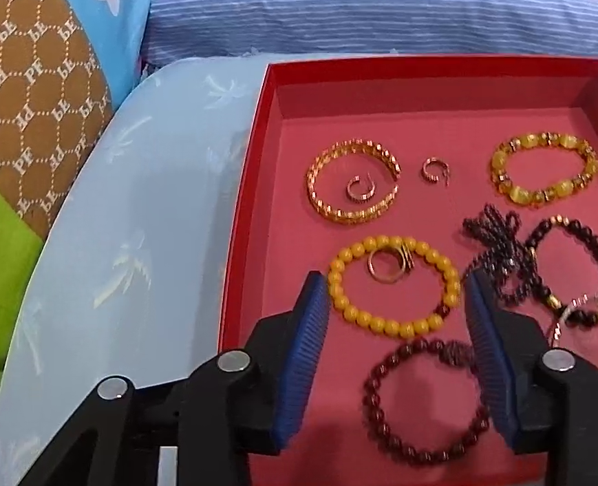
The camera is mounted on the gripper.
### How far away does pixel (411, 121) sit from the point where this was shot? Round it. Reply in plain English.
The distance from the camera to pixel (411, 121) comes out to 0.27 metres.

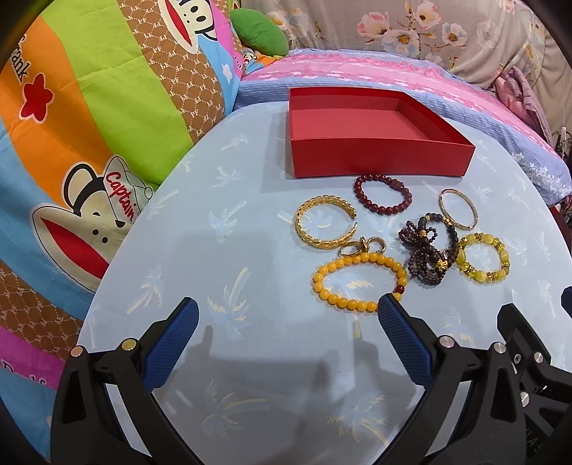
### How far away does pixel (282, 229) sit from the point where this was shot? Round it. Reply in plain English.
The distance from the camera to pixel (282, 229) comes out to 0.20 metres.

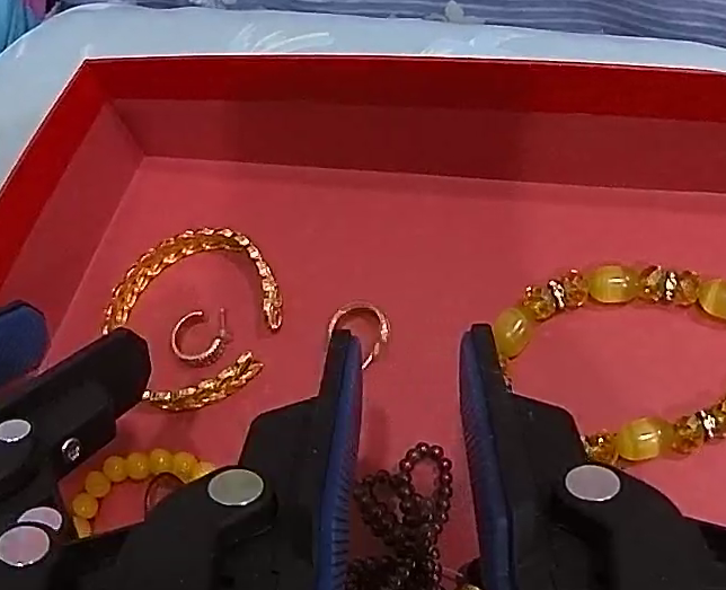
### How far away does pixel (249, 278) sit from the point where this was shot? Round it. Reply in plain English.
The distance from the camera to pixel (249, 278) comes out to 0.21 metres.

